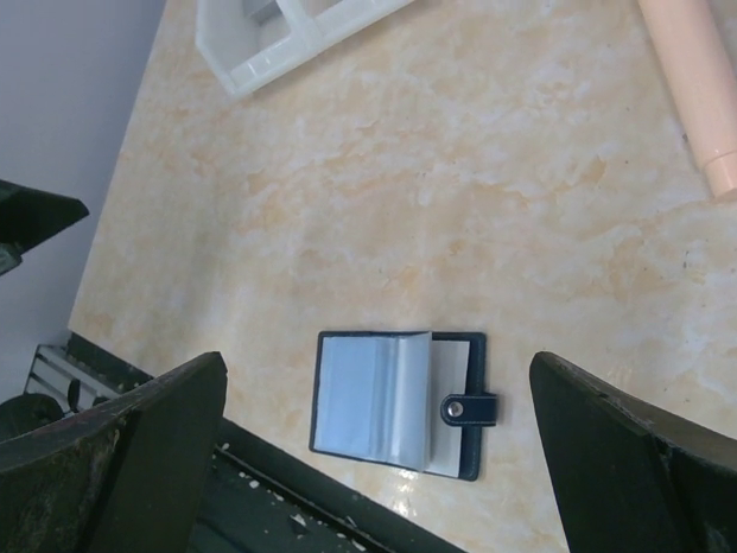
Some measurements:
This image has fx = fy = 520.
(1) Is the tool tip left of the pink cylinder at (x=706, y=95)?
[A] Yes
[B] No
Solution: A
(2) Please find the distance between the card holder at (x=398, y=404) and the gripper's fingertips.
[A] 25.1 cm
[B] 13.8 cm
[C] 7.6 cm
Solution: A
